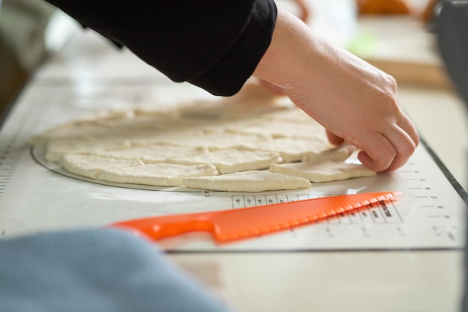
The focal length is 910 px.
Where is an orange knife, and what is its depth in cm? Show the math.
Position in the image: (252, 218)
Endpoints: (111, 225), (400, 194)
Apparent size = √((400 - 111)² + (225 - 194)²) = 291 px
Physical size ≈ 23.5 cm
Depth = focal length × physical size / apparent size = 910 × 23.5 / 291 = 73.5 cm
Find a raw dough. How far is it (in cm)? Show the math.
Position in the image: (201, 145)
Endpoints: (31, 142), (351, 148)
Apparent size = √((351 - 31)² + (148 - 142)²) = 320 px
Physical size ≈ 31.2 cm
Depth = focal length × physical size / apparent size = 910 × 31.2 / 320 = 88.7 cm
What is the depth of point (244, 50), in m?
0.75
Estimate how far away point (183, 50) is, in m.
0.75
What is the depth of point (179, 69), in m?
0.76
